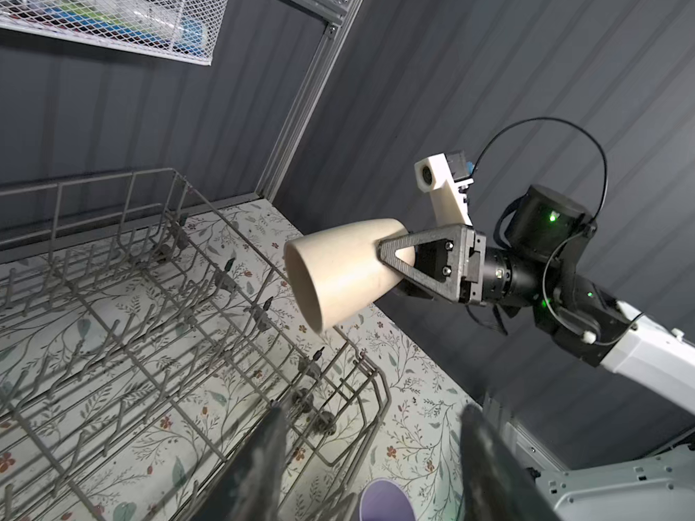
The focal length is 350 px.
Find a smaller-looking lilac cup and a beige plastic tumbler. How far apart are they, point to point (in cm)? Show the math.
Smaller-looking lilac cup: pixel (383, 517), depth ≈ 42.7 cm
Beige plastic tumbler: pixel (338, 275), depth ≈ 28.1 cm
Gap in the image plane ≈ 29.8 cm
Depth gap = 42.7 - 28.1 = 14.6 cm
Straight-line distance = sqrt(gap in the image plane^2 + depth gap^2) = sqrt(29.8^2 + 14.6^2) = 33.2 cm
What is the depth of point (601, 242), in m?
0.65
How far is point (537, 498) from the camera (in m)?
0.07
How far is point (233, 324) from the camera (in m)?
0.54
